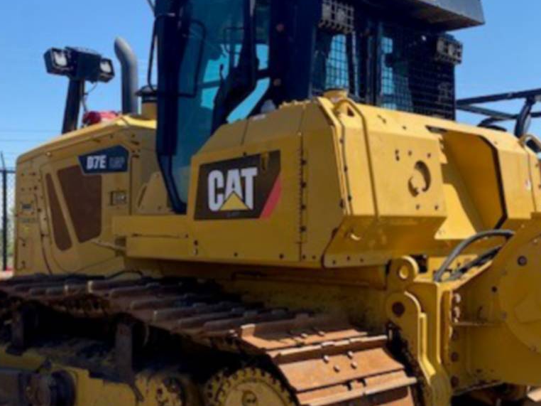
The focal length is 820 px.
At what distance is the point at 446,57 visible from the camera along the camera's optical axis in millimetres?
5505

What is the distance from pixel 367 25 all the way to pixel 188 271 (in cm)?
181

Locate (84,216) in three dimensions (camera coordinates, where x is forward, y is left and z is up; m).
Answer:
(5.81, 1.33, -0.10)

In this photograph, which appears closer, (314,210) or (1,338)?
(314,210)

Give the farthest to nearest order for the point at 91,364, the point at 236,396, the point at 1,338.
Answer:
1. the point at 1,338
2. the point at 91,364
3. the point at 236,396

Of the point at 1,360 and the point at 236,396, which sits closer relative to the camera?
the point at 236,396

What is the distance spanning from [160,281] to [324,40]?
1.72 metres

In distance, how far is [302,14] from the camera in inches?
183

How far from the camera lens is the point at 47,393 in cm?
489

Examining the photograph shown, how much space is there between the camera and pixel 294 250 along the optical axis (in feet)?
13.2

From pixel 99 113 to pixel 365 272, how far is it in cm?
287

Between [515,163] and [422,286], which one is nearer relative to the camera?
[422,286]

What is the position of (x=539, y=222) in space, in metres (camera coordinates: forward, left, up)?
(4.14, -1.32, -0.10)

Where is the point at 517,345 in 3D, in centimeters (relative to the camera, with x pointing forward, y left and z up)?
(420, -125, -72)

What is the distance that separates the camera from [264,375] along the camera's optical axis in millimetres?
3768

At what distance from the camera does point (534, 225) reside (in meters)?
4.15

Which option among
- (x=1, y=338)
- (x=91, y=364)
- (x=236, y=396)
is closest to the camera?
(x=236, y=396)

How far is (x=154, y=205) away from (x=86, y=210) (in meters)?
0.83

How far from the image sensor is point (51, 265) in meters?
6.17

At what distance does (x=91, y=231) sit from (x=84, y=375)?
3.92 ft

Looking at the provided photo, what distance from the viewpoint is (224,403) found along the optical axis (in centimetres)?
400

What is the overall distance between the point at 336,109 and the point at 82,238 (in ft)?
8.32

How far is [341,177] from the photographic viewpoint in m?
3.89
